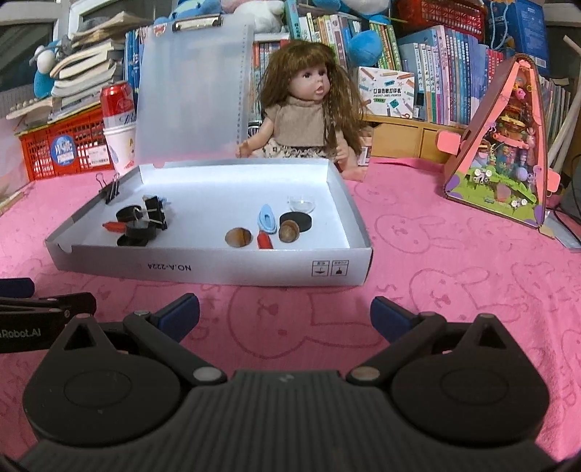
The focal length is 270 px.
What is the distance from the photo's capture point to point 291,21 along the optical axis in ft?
1.35

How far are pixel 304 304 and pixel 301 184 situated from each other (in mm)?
214

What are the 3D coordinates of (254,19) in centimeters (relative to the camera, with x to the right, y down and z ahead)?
(-6.2, -39.0, 38.1)

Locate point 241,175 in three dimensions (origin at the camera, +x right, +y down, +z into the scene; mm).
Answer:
(-66, -80, 375)

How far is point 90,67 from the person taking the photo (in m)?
0.37

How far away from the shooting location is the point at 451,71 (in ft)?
1.39

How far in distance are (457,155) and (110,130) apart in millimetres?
590

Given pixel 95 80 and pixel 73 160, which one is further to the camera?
pixel 73 160

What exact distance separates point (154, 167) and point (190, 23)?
293 millimetres

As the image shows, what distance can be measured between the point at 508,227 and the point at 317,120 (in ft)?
1.09

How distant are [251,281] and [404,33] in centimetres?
63.5

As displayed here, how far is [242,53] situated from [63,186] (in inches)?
17.45

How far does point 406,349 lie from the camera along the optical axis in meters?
0.07

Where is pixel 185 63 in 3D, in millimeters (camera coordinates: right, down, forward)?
(-187, -308, 402)

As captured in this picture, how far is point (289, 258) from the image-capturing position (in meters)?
0.18

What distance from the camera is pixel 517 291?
183 millimetres

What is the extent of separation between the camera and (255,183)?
36.2 centimetres

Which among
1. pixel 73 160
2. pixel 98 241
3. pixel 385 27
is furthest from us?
pixel 73 160

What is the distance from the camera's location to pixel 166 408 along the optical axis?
0.04m

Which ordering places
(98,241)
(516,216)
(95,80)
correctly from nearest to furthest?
1. (98,241)
2. (516,216)
3. (95,80)

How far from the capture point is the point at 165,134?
43.0 cm

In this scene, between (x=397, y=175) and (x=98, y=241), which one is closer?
(x=98, y=241)

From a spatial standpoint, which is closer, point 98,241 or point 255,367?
point 255,367
